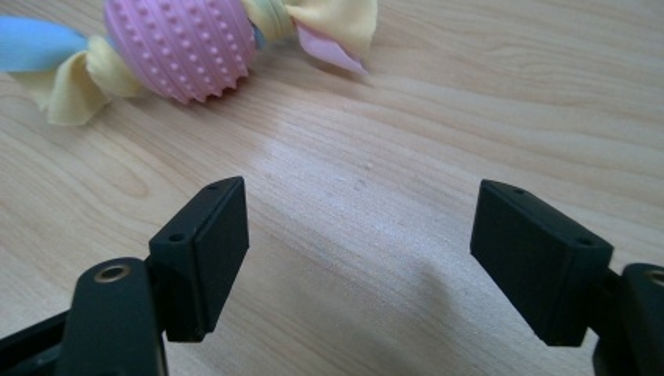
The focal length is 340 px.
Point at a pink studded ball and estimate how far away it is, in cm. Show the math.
Location: (184, 41)
Opposite edges: (118, 51), (254, 51)
Size in the image = 254 − 118 = 136 px
Actual size ≈ 5.1 cm
Distance from the camera = focal length × actual size / size in the image = 340 × 5.1 / 136 = 12.7 cm
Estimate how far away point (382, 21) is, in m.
0.19
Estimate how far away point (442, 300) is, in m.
0.12
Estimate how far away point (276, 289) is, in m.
0.12
